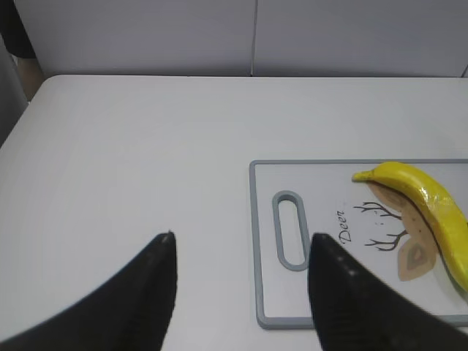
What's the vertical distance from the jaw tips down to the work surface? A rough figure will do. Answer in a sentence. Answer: I'd estimate 271 millimeters.
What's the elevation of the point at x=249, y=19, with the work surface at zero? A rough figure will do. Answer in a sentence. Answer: Its height is 103 millimeters.
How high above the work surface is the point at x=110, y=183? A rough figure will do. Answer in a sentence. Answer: It's 0 millimeters up.
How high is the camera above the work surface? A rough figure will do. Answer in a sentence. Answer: The camera is at 381 millimeters.
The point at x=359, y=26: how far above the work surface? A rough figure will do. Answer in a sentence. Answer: It's 91 millimeters up.
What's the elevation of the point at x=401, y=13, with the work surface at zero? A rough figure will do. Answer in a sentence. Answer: It's 112 millimeters up.
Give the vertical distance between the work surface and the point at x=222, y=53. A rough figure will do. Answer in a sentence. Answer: It's 39 millimeters up.
